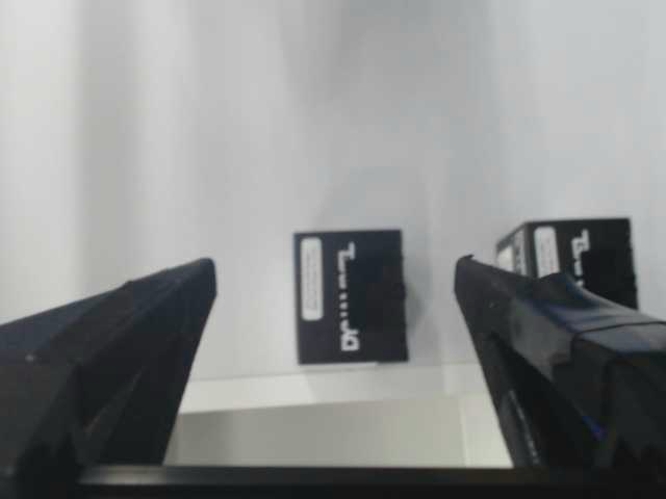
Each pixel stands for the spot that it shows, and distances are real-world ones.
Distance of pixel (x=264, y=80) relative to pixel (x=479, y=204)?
About 13.1 cm
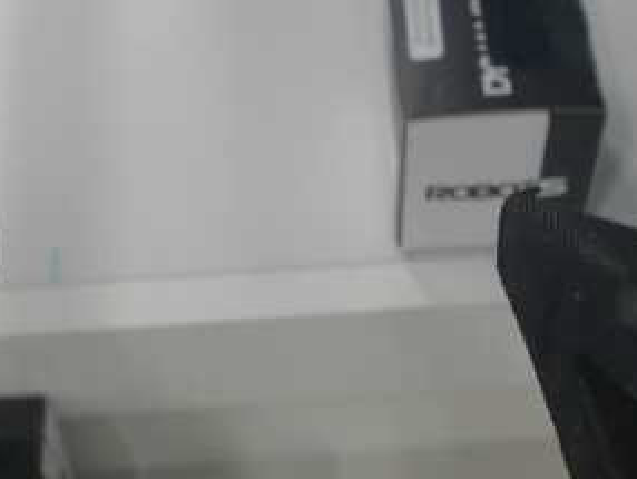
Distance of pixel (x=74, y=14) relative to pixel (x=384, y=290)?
About 13.8 cm
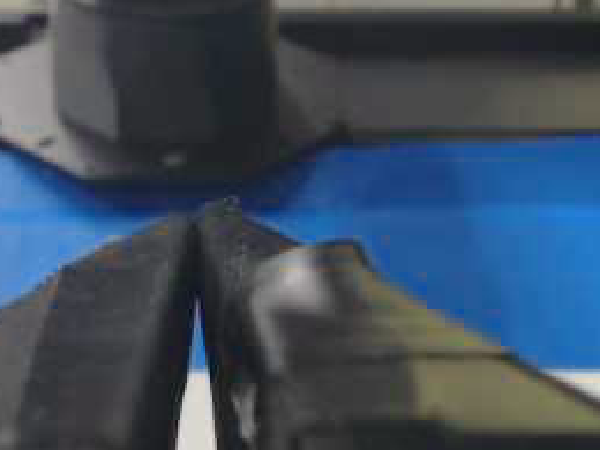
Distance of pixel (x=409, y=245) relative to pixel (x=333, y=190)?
About 6.6 cm
